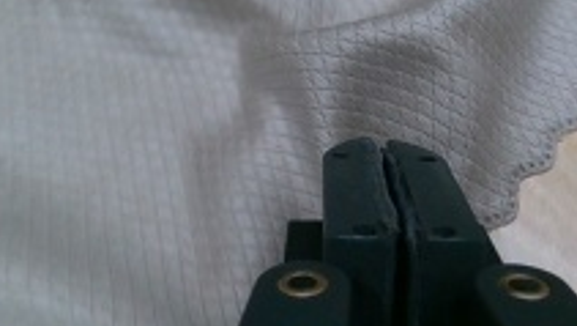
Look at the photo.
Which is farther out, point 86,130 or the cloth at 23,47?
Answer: The cloth at 23,47 is farther.
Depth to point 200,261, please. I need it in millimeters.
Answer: It's roughly 94 millimeters from the lens.
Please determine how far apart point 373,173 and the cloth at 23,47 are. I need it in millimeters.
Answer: They're about 86 millimeters apart.
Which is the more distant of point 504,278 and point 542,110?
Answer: Looks like point 542,110.
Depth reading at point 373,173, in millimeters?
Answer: Its depth is about 90 millimeters.
